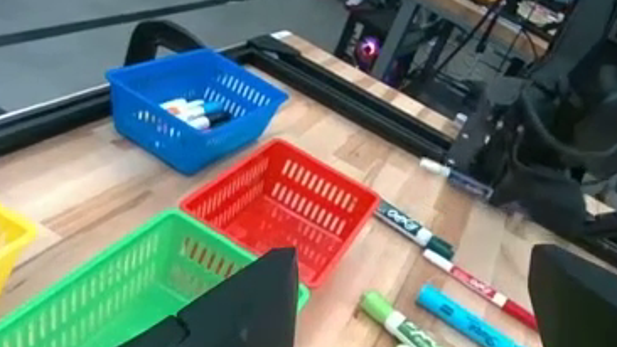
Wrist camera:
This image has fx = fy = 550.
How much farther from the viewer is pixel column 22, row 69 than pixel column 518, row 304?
1.652 meters.
